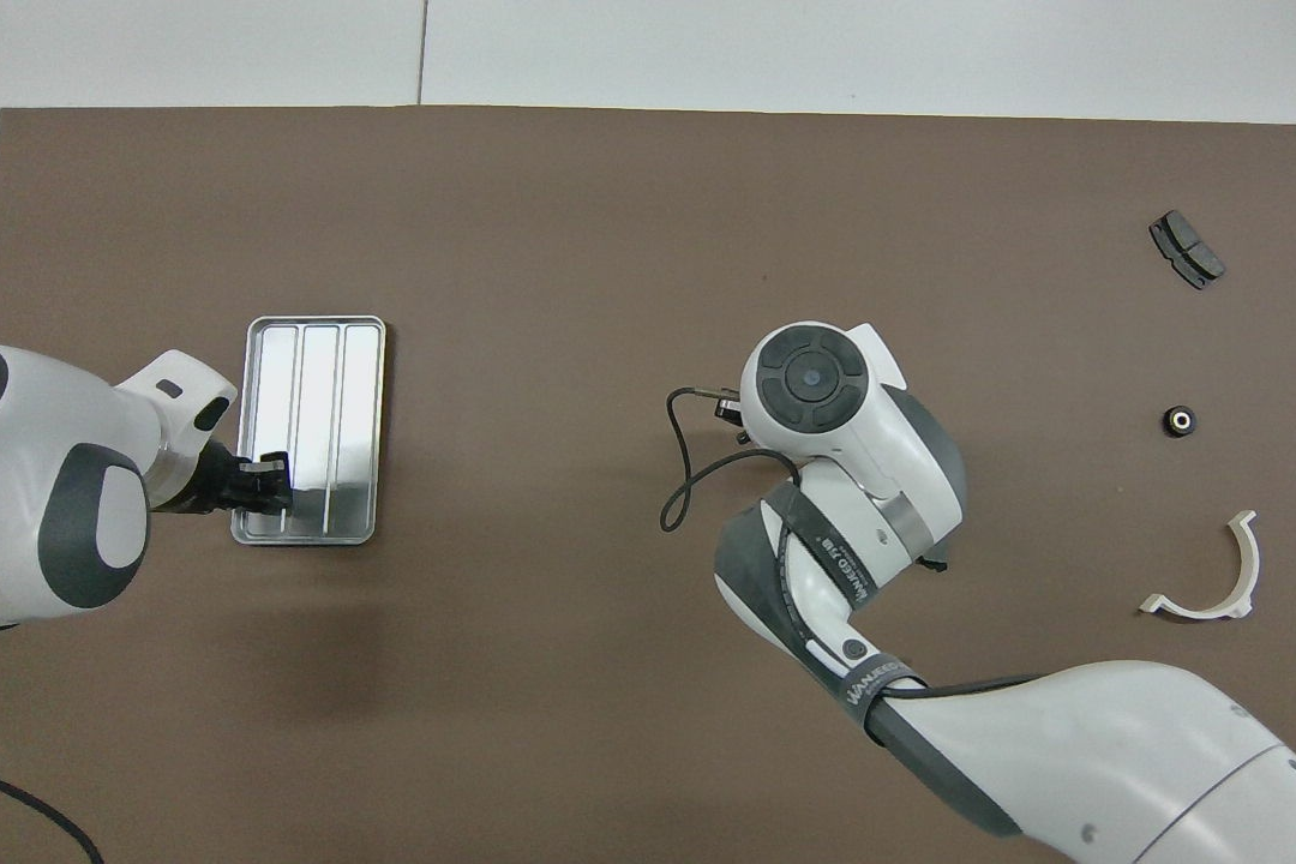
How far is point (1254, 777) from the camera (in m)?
0.362
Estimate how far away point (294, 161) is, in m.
0.923
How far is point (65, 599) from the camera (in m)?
0.538
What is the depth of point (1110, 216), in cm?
92.0
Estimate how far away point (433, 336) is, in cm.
88.9
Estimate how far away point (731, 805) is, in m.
0.826
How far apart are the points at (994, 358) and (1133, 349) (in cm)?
15.2
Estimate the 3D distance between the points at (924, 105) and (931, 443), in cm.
55.6
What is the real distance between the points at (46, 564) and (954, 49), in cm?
95.5
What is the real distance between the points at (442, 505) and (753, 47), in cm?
61.9
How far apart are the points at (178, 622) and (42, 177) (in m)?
0.534
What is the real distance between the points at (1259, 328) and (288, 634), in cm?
107.7
